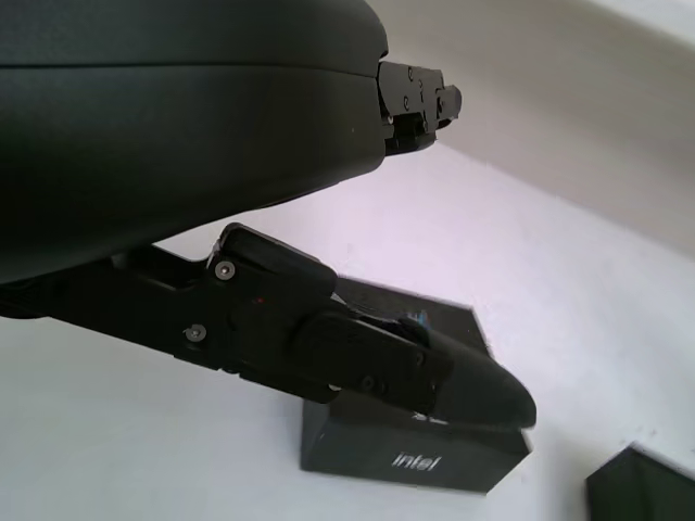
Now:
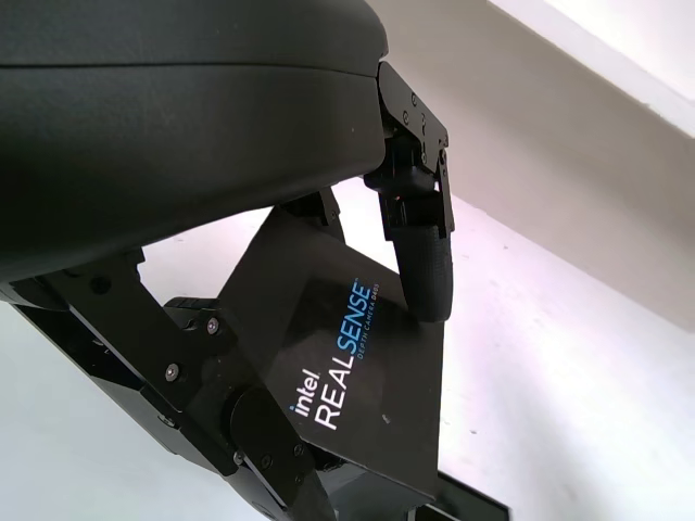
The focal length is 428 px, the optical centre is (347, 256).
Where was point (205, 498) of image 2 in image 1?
[487, 494]
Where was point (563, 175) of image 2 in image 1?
out of view
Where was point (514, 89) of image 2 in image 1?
[660, 69]
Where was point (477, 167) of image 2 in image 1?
[617, 159]
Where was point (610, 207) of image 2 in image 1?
out of view
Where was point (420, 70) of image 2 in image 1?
[550, 66]
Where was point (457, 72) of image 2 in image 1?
[592, 62]
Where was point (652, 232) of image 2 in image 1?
out of view
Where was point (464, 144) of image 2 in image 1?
[601, 136]
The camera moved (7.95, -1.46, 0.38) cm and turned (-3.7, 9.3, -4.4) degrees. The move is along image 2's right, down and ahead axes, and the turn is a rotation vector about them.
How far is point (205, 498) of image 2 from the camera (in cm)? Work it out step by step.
Match in image 1: (487, 494)
Lens distortion: small
With the camera's turn undone = (487, 494) rotated by (3.7, -9.3, 4.4) degrees = (394, 458)
Shift in x = 394 - 205 = 189 px
Pixels from centre = 394 - 347 = 47 px
Depth = (focal length * move right - pixels from centre * move ahead) / shift = (428 * 7.95 - 47 * 0.38) / 189 = (3402.6 - 17.86) / 189 = 3384.74 / 189 = 17.9 cm
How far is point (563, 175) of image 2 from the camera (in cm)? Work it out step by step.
Match in image 1: out of view, so can't triangulate
Depth by eye ~ 49.9 cm
